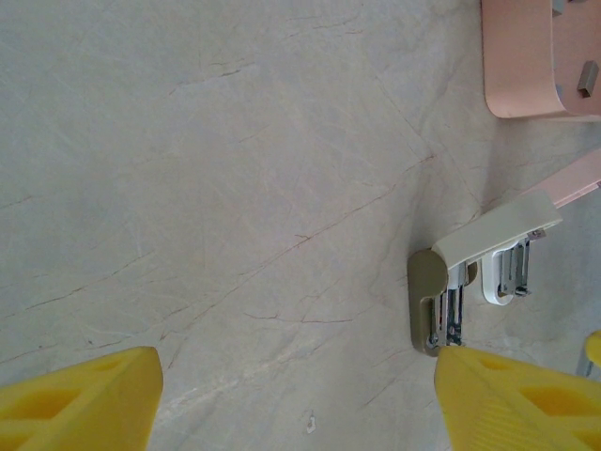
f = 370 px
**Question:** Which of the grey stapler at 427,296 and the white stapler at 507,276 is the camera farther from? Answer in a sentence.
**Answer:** In terms of distance to the camera, between the grey stapler at 427,296 and the white stapler at 507,276 the larger belongs to the white stapler.

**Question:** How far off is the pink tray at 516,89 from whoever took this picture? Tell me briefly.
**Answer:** The pink tray at 516,89 sits 0.216 metres from the camera.

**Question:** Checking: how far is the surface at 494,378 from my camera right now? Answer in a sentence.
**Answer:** The image puts the surface at 494,378 at a depth of 0.071 metres.

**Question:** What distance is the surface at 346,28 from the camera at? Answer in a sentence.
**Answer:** Relative to the camera, the surface at 346,28 sits at a depth of 0.181 metres.

